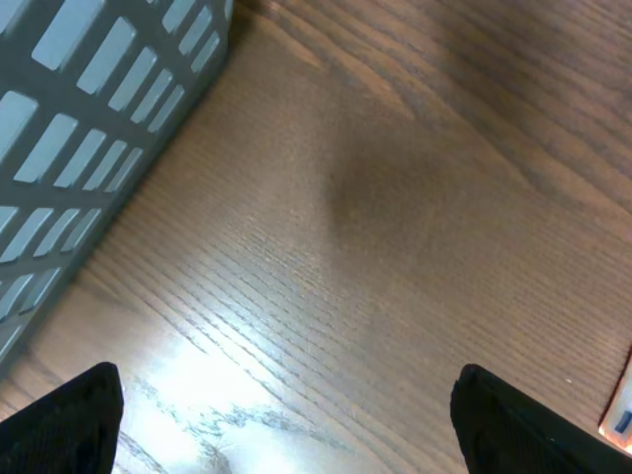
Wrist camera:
Prompt: Question for the scene: gripper goes 2.5 centimetres ahead in its facing direction — is the grey basket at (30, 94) still beyond it?
A. Yes
B. No
Response: A

Prompt: Side of the grey basket with respect to the end effector: left or right?
A. right
B. left
Response: B

